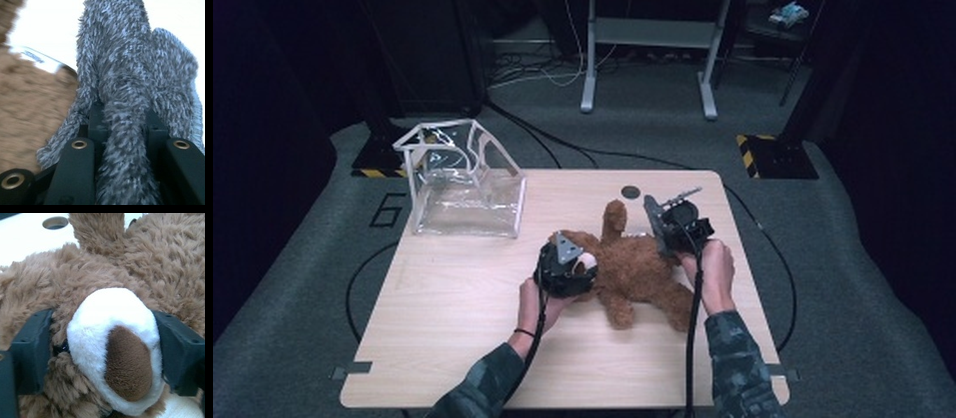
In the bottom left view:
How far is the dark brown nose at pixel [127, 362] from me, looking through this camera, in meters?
That's 0.078 meters.
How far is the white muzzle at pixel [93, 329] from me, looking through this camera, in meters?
That's 0.092 meters.
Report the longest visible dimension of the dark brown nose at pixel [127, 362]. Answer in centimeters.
That's around 2.9 centimeters.
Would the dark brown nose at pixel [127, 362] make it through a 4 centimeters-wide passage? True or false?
True.
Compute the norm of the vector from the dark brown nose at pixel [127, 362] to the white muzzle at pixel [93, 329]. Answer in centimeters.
Approximately 2.4 centimeters.
